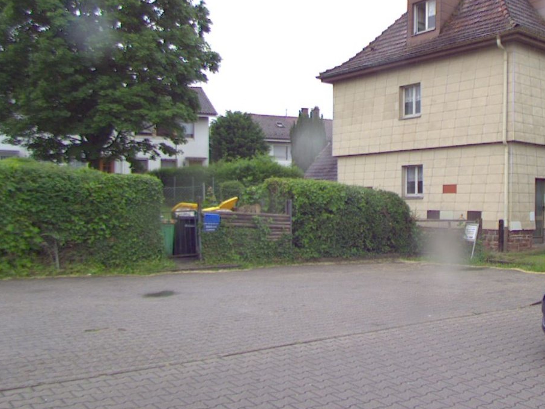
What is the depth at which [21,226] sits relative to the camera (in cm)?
1206

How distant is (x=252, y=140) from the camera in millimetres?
53367

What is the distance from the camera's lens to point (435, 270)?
13.9 meters

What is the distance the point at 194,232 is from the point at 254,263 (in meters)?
1.59

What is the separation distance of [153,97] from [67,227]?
21299 millimetres

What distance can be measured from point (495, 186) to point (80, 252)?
1144 centimetres

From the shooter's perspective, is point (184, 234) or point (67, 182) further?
point (184, 234)

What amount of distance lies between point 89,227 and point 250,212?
3.74 m

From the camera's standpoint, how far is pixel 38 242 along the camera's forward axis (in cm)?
1258

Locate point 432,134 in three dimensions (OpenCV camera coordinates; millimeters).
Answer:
(5216, -2201, 18966)

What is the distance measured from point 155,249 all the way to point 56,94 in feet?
56.3

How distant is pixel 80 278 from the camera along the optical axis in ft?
38.2

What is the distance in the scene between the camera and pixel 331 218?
635 inches

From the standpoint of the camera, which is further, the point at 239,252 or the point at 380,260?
the point at 380,260

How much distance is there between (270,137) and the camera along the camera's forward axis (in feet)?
186

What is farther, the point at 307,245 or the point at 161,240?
the point at 307,245

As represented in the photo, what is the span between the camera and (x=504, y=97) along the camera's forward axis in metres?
16.7

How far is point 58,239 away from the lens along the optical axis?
12413mm

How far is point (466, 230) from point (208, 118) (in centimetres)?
3152

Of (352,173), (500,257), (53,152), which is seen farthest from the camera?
(53,152)

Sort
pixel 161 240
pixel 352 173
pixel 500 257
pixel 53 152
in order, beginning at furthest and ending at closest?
pixel 53 152 > pixel 352 173 > pixel 500 257 > pixel 161 240

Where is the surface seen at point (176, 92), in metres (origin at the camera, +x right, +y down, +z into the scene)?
(-4.32, -4.96, 28.86)

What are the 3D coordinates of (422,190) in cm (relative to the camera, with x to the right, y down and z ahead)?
(539, -48, 2096)
